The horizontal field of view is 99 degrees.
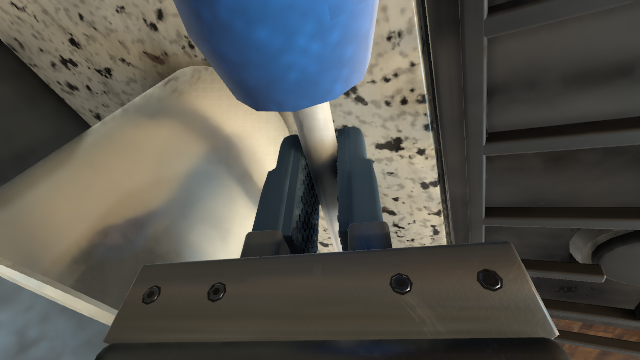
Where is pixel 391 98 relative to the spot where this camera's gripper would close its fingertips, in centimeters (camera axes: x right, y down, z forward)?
(4.4, -4.6, 5.1)

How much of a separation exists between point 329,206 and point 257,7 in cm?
9.2

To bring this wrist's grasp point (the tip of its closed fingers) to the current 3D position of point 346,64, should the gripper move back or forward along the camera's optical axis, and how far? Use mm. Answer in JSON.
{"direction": "back", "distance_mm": 63}

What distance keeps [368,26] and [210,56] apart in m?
0.039

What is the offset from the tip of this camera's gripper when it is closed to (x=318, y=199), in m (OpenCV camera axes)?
(-0.004, 0.018, 0.004)

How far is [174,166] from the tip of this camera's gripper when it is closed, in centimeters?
8.2

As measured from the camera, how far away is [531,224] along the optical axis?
7.09 inches

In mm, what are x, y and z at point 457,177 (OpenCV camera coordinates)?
(106, -2, 211)

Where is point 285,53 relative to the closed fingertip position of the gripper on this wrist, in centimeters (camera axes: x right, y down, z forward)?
(-1.1, -1.9, -7.2)

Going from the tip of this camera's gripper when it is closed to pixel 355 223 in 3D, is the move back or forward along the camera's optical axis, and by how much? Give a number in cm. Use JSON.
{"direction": "back", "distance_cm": 5.2}

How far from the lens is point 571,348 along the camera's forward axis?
88.21 inches

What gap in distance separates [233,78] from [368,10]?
36mm

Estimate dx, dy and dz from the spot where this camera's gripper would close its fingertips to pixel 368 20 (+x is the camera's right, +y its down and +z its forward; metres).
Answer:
(0.008, -0.029, -0.067)

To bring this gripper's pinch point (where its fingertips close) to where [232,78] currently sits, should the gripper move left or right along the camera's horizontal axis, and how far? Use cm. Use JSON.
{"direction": "left", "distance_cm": 2.6}

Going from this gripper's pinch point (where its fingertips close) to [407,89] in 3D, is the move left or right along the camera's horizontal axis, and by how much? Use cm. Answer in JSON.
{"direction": "right", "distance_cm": 5.2}

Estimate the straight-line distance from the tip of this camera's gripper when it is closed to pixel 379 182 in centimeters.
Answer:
12.1

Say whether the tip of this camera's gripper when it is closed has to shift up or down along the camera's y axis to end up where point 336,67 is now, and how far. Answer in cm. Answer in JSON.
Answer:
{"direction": "up", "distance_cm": 1.9}

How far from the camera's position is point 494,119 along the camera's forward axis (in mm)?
170

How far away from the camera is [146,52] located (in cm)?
21.7

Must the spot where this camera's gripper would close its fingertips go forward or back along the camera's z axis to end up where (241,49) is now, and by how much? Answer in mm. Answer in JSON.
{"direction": "back", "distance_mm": 72}
